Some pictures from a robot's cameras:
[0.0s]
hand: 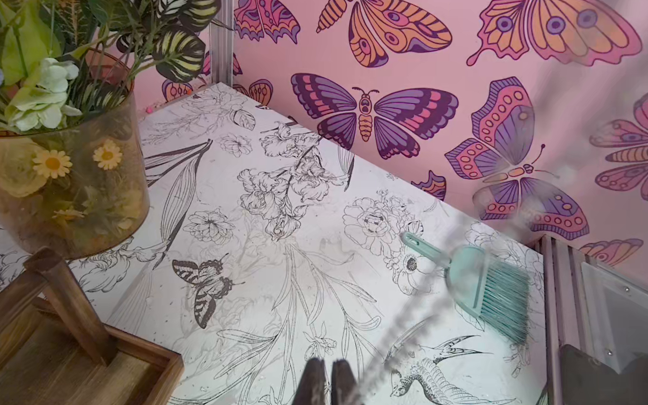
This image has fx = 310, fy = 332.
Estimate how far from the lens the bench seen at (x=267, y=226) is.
45.0 cm.
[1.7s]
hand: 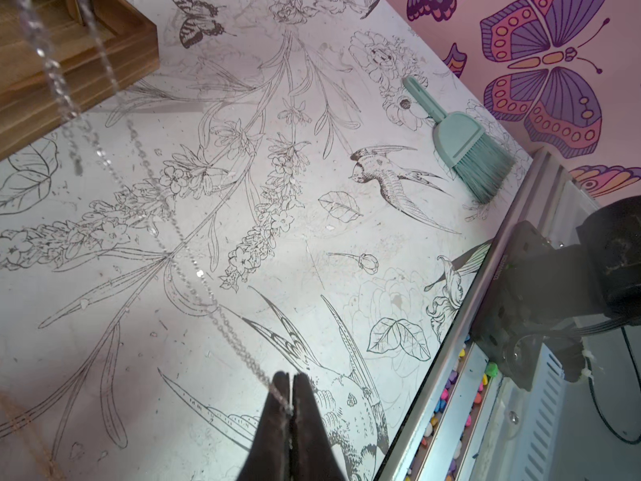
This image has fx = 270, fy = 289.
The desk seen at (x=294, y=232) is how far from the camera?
24.3 cm.
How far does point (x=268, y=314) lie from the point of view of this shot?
20.8 cm.
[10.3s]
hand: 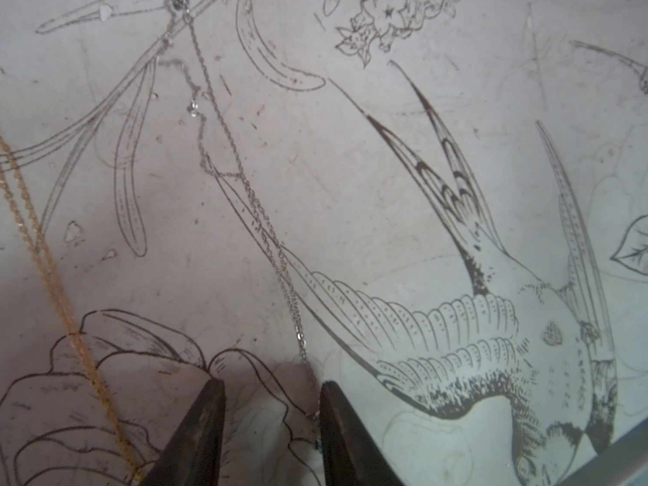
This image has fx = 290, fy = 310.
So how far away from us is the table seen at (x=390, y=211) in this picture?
11.4 cm.
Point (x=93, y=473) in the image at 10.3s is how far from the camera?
8.5 cm.
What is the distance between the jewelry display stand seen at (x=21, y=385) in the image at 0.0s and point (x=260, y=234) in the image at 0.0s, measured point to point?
26.0 cm.
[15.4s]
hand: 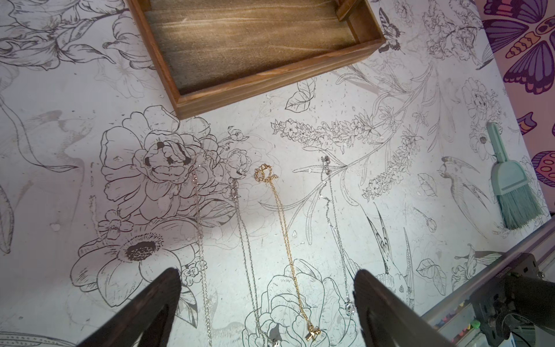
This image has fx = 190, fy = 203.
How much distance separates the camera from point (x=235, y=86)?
19.0 cm.
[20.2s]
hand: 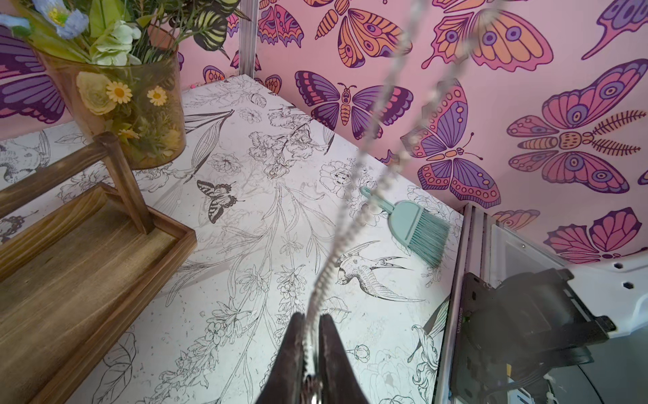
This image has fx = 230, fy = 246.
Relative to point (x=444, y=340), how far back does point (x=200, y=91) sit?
23.9 cm.
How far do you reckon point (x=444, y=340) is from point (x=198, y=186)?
45.4 cm.
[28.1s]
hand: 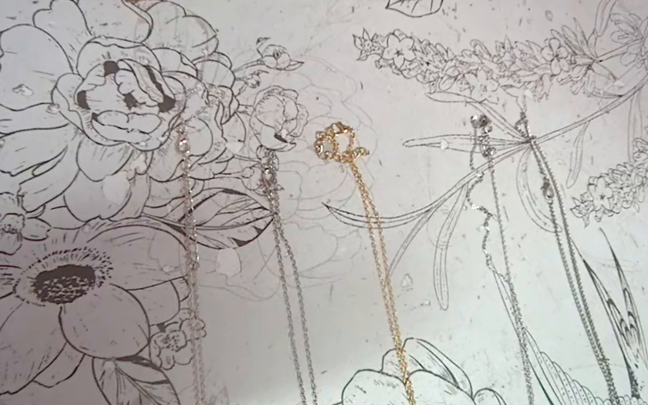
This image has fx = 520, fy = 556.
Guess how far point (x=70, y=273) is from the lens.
22.0 cm.
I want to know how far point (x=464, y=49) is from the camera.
30.2 cm.
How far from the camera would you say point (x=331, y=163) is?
26.2 cm.
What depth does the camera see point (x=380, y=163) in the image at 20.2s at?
58.2 cm.
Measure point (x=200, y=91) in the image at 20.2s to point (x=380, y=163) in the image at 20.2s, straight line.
48.6 cm.
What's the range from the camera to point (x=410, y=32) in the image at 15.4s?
37.3 cm.
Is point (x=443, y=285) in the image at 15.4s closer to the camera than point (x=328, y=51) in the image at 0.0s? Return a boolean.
True
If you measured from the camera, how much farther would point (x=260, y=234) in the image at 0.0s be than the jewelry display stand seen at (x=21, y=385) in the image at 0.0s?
16.4 cm.
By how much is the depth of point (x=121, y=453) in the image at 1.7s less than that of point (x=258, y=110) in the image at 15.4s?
9.2 cm.
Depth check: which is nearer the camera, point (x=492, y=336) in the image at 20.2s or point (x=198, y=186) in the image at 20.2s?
Point (x=492, y=336) in the image at 20.2s.
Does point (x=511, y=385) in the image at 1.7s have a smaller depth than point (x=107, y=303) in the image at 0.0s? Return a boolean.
True
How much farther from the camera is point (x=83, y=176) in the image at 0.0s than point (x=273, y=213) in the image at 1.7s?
6.3 cm.
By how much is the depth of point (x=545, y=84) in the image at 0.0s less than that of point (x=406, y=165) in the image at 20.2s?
16.1 cm.
